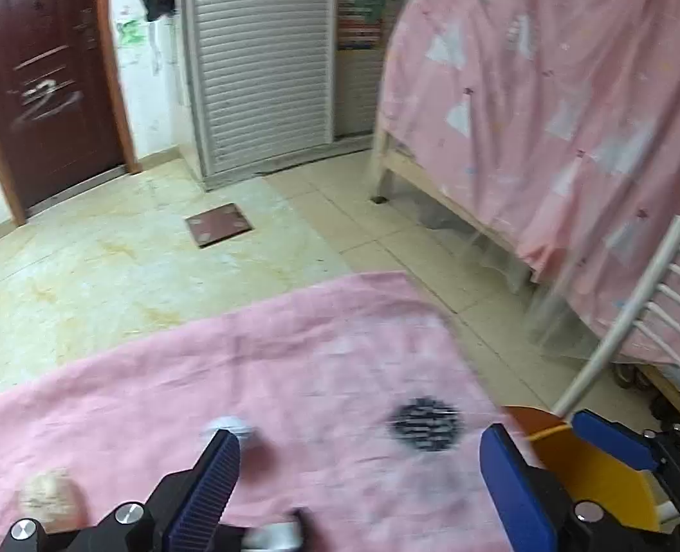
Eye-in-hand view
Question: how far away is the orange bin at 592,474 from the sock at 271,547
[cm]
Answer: 44.6 cm.

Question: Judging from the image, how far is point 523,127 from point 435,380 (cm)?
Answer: 117.2 cm.

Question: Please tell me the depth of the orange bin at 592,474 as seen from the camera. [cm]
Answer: 39.4 cm.

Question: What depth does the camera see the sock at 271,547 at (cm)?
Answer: 17.8 cm.

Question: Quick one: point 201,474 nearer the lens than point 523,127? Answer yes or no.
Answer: Yes.

